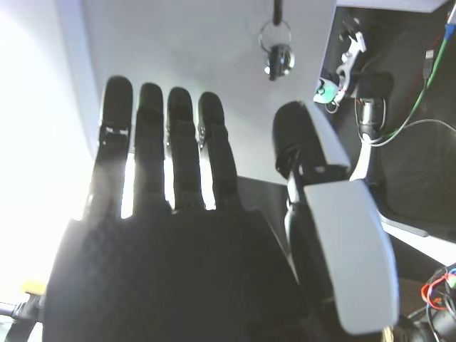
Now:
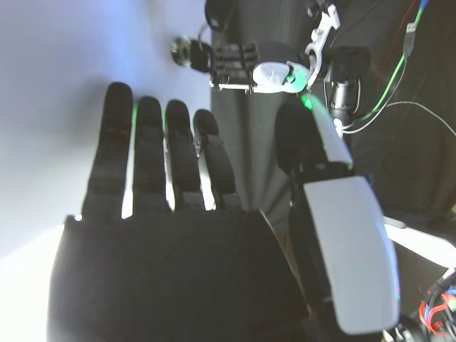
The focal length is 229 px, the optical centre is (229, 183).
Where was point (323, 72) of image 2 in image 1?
[350, 89]
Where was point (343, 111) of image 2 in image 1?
[370, 126]
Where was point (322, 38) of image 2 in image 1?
[351, 60]
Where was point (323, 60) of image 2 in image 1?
[350, 80]
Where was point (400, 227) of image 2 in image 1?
[423, 236]
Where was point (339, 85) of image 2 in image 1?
[366, 103]
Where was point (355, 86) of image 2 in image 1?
[380, 105]
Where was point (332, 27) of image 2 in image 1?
[360, 51]
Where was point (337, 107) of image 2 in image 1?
[364, 123]
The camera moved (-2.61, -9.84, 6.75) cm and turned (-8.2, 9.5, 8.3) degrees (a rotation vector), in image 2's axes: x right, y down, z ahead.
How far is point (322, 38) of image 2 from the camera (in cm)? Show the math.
Match in image 1: (351, 60)
Lens distortion: too large to triangulate
Depth by eye ≈ 36.5 cm
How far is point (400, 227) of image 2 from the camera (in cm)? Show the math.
Match in image 1: (423, 236)
Lens distortion: too large to triangulate
Depth by eye ≈ 42.4 cm
